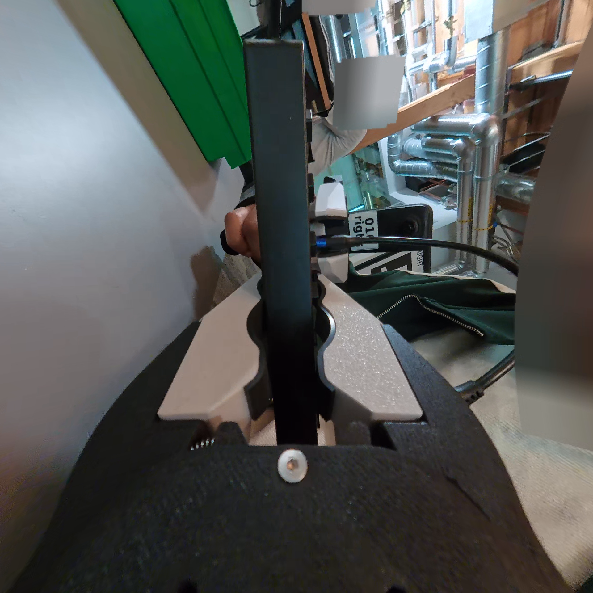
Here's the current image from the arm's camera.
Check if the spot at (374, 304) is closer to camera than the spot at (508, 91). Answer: Yes.
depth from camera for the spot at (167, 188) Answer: Its depth is about 0.202 meters.
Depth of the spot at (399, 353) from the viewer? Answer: Roughly 0.081 meters from the viewpoint.
